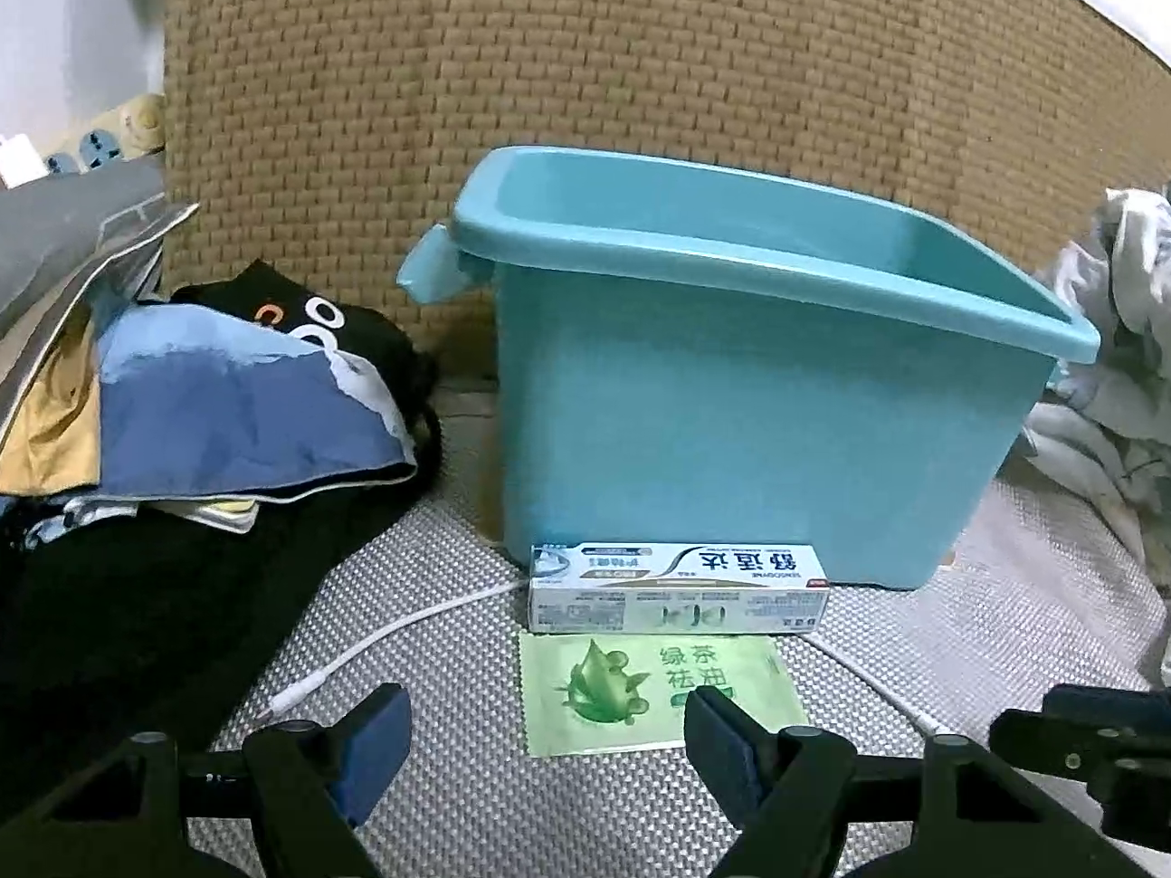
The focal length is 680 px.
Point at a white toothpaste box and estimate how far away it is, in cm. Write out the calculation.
Position in the image: (613, 586)
Edge pixels: (678, 633), (679, 544)
Apparent size = √((679 − 678)² + (633 − 544)²) = 89 px
Real size ≈ 3.6 cm
Distance = focal length × real size / apparent size = 680 × 3.6 / 89 = 27.5 cm
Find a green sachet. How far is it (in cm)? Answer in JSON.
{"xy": [593, 692], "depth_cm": 24.5}
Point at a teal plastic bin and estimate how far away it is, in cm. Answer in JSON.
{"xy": [734, 357], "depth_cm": 21.8}
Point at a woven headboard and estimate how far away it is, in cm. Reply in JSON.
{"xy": [347, 71], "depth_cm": 35.6}
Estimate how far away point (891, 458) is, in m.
0.247
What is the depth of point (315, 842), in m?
0.068
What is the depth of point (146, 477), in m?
0.239
